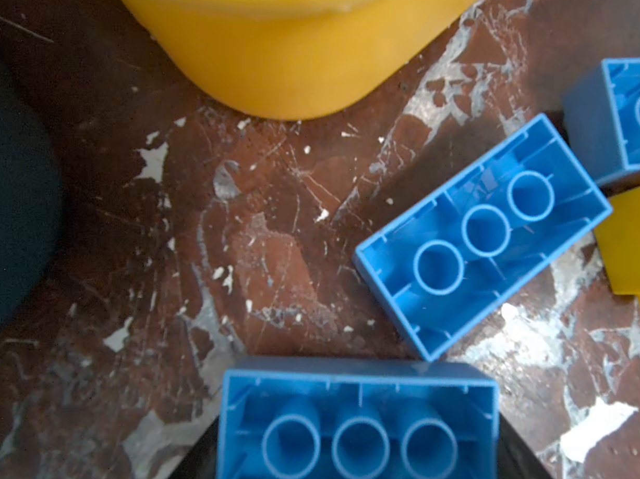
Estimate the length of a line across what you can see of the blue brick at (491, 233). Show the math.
Real span ≈ 6.5 cm
Endpoints: (386, 310), (582, 168)
Span in pixels = √((582 − 386)² + (310 − 168)²) = 242 px
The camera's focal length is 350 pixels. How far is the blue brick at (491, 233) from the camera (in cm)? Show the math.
Distance from the camera = focal length × real span ÷ span in pixels = 350 × 6.5 ÷ 242 = 9.4 cm
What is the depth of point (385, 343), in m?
0.107
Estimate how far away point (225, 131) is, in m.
0.112
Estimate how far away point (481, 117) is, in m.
0.122
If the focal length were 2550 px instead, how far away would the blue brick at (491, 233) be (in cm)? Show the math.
Distance from the camera = focal length × real span ÷ span in pixels = 2550 × 6.5 ÷ 242 = 68.5 cm
